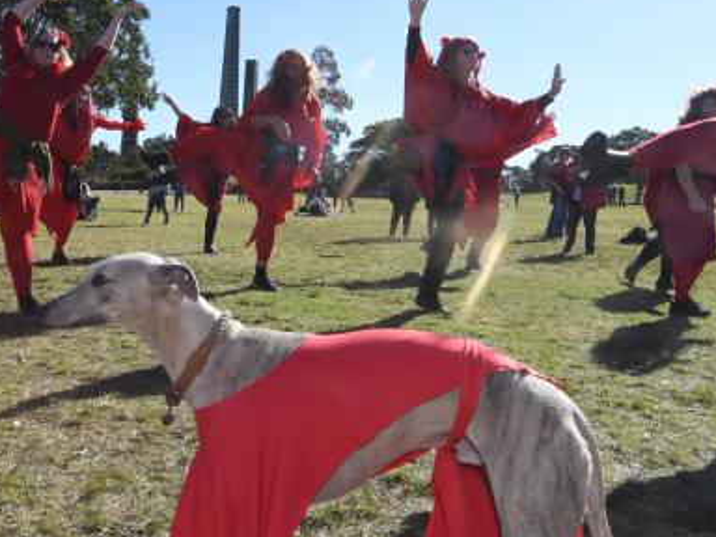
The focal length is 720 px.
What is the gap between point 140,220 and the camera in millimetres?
21070

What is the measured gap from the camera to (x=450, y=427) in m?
2.64

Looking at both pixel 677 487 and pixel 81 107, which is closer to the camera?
pixel 677 487

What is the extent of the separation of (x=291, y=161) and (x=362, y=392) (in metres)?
7.52

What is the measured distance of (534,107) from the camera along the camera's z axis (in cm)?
962

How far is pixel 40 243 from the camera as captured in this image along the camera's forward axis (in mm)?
13680

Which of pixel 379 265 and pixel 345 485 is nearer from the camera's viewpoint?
pixel 345 485

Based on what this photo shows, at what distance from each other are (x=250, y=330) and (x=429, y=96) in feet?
21.9

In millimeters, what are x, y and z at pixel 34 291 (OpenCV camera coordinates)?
(-4147, 307, 8578)

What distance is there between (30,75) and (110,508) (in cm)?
559

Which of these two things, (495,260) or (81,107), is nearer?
(81,107)

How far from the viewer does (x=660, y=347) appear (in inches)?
322

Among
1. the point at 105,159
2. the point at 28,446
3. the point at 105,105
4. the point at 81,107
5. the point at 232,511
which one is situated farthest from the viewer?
the point at 105,159

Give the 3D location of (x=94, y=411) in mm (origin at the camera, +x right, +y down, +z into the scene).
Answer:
(-1879, 1010, 4874)

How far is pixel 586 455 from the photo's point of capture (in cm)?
260

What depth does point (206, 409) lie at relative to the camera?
8.86ft

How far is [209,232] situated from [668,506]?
10.5 m

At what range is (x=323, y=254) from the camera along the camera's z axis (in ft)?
48.8

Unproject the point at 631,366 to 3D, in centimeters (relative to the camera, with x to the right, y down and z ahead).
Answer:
(235, 86, 737)

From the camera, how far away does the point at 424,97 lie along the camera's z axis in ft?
29.4

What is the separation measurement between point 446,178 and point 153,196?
42.6 ft

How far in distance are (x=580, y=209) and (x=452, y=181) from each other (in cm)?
842

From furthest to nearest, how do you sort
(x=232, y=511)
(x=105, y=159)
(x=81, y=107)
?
(x=105, y=159) → (x=81, y=107) → (x=232, y=511)
